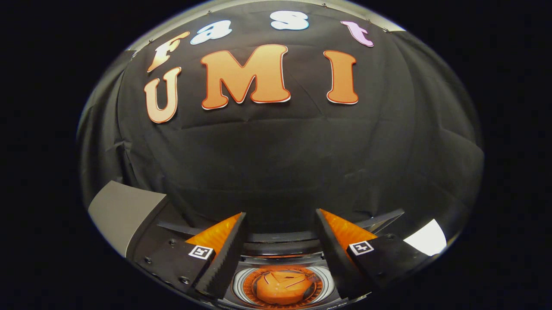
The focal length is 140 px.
Taking depth into account, what's the distance between point (x=200, y=124) and point (x=229, y=171)? Reply in plain English. Around 29.4 cm.
Tell me how far it is between point (x=332, y=75) and point (x=329, y=169). Reply in plain English. They're about 53.1 cm apart.
Compared with point (x=365, y=172), is point (x=200, y=124) closer to the camera? Answer yes or no. Yes
What's the camera's distance to point (x=229, y=171)? Reply in plain English. Maybe 64.4 cm.
Could you tell me how far apart point (x=365, y=172) and point (x=197, y=72) really are? Reply in plain English. Approximately 107.2 cm.
Point (x=332, y=75) — depth? Reply in plain English. It's 47.4 cm away.
